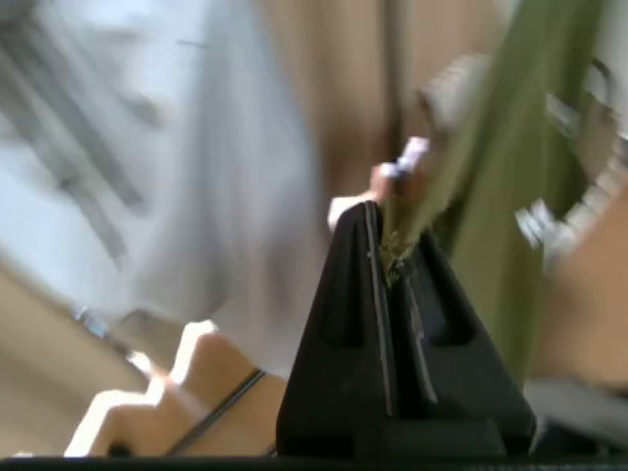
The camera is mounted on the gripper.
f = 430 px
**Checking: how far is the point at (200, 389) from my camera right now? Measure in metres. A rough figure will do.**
Estimated at 1.02 metres.

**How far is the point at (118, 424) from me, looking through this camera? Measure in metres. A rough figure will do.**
The depth is 1.00 metres.

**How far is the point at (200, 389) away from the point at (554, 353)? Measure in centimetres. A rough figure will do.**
Around 83 centimetres.

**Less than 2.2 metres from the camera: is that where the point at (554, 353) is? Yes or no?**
Yes

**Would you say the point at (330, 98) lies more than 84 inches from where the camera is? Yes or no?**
No

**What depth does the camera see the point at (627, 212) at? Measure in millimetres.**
It's 1141 millimetres away.

